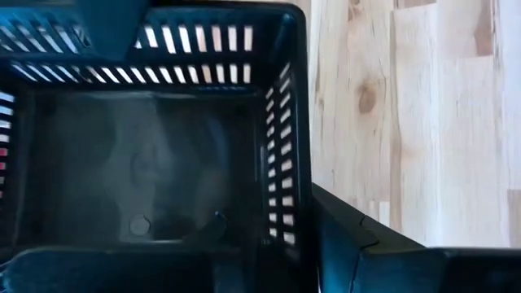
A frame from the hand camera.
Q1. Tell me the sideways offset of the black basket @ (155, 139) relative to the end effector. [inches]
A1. Left by 4 inches.

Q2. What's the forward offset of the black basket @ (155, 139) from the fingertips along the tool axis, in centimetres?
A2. ~9 centimetres.

